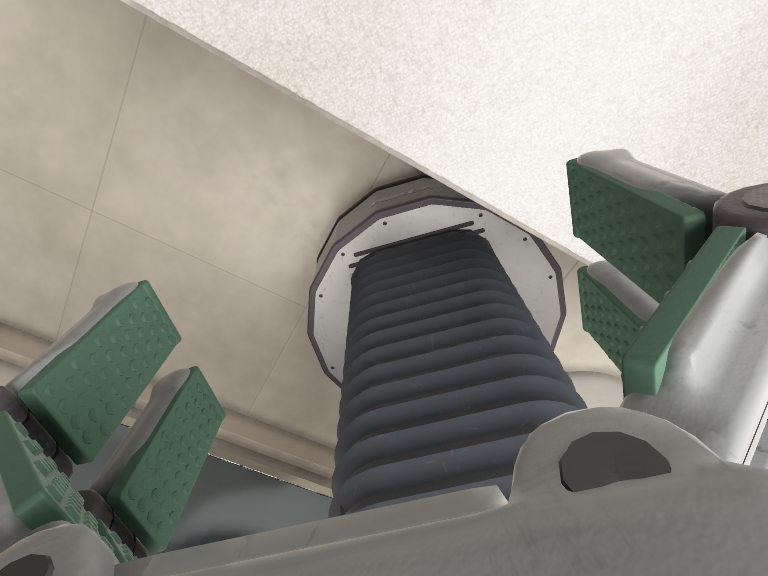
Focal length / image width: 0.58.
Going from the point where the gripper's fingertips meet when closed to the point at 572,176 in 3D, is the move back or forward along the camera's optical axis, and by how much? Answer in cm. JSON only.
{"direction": "back", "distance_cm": 2.0}

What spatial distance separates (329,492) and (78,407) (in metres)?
1.47

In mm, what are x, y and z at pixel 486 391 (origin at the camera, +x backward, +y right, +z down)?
(-510, 114, 116)

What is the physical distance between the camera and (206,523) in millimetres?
1161

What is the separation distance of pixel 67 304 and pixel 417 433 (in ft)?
4.07

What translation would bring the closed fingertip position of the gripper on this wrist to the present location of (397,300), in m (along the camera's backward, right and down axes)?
(-0.616, 0.025, 0.016)

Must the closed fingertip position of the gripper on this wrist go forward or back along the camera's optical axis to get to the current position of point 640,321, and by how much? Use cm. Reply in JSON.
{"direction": "back", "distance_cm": 3.0}

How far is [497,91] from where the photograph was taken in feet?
1.18

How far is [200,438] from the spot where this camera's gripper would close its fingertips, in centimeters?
6.2

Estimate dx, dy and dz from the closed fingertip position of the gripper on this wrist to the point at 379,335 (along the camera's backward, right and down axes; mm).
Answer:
(-544, -4, 65)

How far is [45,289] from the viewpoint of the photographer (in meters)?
1.27

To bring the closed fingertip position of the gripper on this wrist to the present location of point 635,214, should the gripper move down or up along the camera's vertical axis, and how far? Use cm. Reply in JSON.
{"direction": "up", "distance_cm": 1.8}

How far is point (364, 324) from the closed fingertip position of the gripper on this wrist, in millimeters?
591

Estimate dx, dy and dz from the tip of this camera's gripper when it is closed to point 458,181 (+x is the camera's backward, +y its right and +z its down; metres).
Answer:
(-0.262, 0.067, -0.096)

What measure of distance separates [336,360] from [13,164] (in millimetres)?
924

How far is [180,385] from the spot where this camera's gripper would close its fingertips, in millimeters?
59

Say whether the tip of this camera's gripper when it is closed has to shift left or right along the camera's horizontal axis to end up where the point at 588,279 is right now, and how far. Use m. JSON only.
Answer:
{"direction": "right", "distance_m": 0.056}

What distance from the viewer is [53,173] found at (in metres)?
1.13

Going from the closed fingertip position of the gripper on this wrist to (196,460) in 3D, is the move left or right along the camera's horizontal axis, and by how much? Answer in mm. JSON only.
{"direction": "left", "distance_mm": 48}

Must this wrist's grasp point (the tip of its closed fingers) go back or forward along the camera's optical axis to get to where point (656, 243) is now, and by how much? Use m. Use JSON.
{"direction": "back", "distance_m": 0.050}
